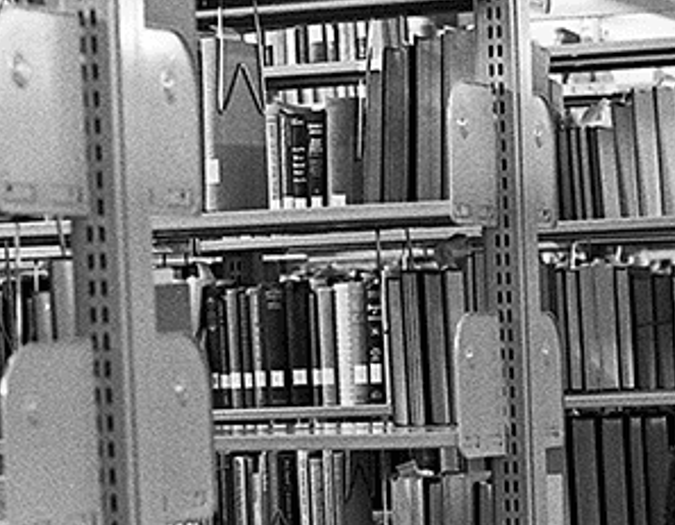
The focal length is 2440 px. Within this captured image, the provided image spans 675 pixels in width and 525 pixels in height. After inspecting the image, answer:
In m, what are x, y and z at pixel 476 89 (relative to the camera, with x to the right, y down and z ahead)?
(0.23, -0.29, 4.19)

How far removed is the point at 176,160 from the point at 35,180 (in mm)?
290

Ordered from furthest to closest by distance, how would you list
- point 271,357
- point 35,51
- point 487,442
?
1. point 271,357
2. point 487,442
3. point 35,51

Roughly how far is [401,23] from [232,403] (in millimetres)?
1058

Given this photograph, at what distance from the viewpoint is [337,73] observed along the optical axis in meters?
5.55

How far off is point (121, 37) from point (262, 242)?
8.30ft

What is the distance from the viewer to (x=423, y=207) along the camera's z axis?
13.9 feet

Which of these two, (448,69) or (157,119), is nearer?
(157,119)

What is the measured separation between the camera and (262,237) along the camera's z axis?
536 cm

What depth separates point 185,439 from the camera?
3103 millimetres

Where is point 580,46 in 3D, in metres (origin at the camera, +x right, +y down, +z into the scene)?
(0.56, -0.50, 5.75)

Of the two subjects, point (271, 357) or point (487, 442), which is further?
point (271, 357)

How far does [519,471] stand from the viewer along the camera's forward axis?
4.26 meters

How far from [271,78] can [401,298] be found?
933 mm

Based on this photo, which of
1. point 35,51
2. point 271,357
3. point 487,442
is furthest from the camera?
point 271,357

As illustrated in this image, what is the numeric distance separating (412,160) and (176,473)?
1.59 metres

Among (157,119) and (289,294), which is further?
(289,294)

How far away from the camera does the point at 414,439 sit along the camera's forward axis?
4540 millimetres

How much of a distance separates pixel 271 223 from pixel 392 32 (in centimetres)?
127

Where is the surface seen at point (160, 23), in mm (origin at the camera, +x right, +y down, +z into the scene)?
(-256, -345, 3536)

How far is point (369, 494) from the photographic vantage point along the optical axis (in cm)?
546

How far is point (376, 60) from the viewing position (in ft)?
15.4

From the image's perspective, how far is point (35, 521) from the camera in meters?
2.83
